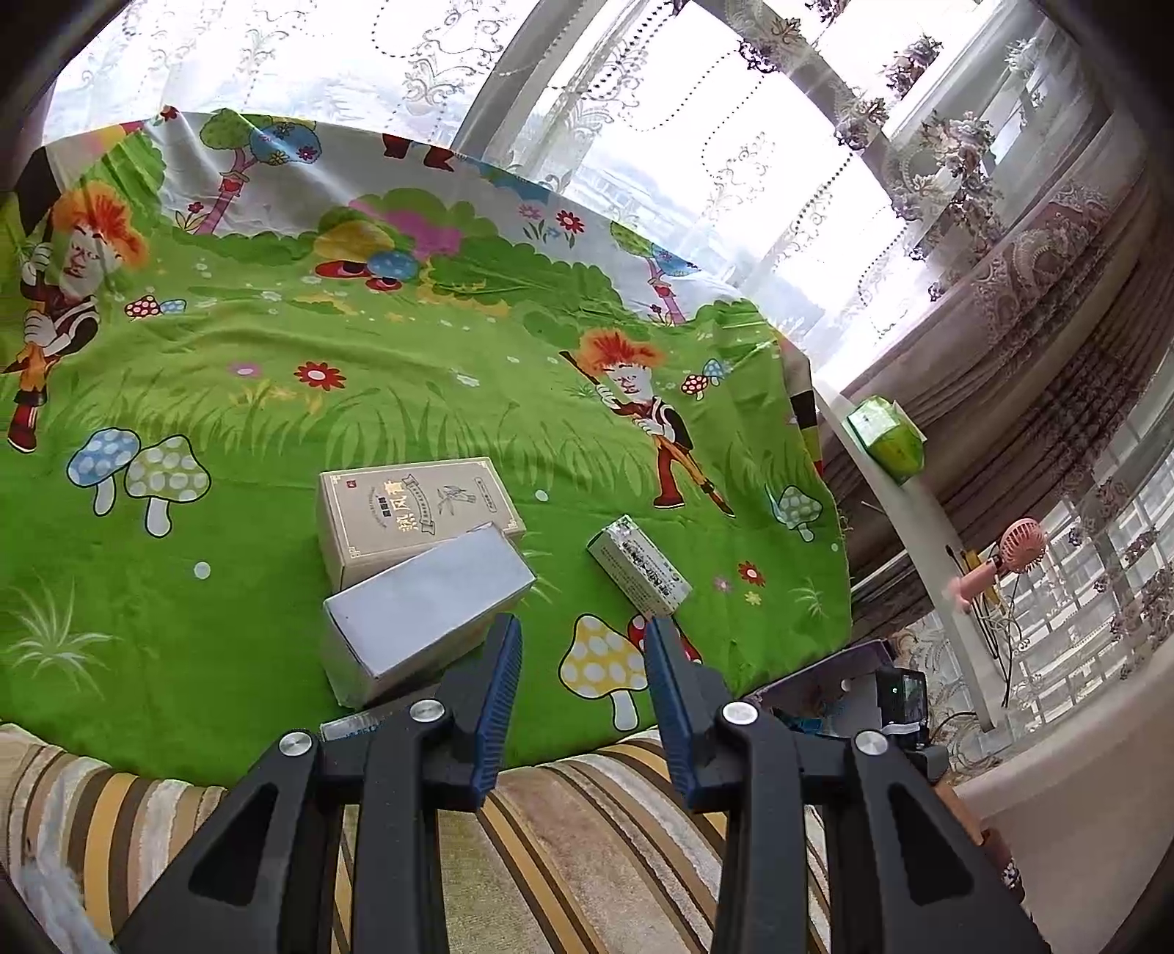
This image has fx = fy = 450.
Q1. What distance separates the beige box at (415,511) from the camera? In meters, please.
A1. 0.203 meters.

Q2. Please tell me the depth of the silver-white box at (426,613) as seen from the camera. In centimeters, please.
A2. 16.0 centimeters.

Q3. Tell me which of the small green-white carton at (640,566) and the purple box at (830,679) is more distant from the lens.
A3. The purple box.

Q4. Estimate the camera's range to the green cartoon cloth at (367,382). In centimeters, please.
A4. 30.8 centimeters.

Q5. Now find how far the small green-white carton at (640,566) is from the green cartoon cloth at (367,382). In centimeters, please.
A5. 24.2 centimeters.

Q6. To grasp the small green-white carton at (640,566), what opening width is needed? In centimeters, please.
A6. 3.9 centimeters.

